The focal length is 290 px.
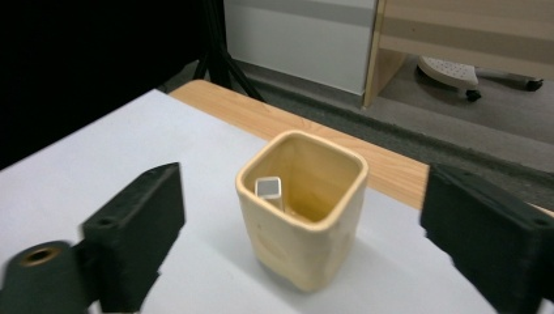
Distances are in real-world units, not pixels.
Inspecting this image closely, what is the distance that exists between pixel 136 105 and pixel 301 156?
14.85 inches

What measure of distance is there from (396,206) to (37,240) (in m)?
0.40

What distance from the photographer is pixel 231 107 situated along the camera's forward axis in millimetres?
508

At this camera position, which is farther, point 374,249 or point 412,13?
point 412,13

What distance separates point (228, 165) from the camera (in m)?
0.38

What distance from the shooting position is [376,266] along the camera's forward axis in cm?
26.4

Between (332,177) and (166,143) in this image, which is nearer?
(332,177)

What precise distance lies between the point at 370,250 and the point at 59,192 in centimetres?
38.6

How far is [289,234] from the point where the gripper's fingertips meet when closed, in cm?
8.9

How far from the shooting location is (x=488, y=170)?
3.720 ft

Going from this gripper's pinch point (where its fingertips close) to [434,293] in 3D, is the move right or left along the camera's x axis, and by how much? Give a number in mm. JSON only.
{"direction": "right", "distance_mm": 127}

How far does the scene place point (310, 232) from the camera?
0.17 metres

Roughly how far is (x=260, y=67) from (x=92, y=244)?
1744mm

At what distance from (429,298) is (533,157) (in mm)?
1306

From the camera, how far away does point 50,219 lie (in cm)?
33.5

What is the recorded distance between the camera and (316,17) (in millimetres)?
1325

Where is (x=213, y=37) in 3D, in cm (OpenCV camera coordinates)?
(-30.6, -58.1, 138.0)

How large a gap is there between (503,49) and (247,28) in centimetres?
118.9

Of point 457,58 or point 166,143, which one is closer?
point 166,143

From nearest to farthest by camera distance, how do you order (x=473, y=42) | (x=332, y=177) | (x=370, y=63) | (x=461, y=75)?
(x=332, y=177) < (x=473, y=42) < (x=370, y=63) < (x=461, y=75)

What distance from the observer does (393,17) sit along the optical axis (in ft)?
3.75

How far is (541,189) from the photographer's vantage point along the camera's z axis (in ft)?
3.46

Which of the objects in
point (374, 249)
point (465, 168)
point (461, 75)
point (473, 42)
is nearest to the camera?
point (374, 249)

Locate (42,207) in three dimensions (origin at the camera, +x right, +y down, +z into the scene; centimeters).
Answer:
(-29.0, 6.3, 34.9)

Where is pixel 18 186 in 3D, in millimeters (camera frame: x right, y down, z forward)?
(-345, 40, 378)

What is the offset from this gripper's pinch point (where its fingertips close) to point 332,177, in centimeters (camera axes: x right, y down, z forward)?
(3.9, 1.1, 13.3)

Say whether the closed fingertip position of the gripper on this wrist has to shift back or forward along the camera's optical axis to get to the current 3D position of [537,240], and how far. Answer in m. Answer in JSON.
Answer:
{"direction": "back", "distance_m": 0.056}
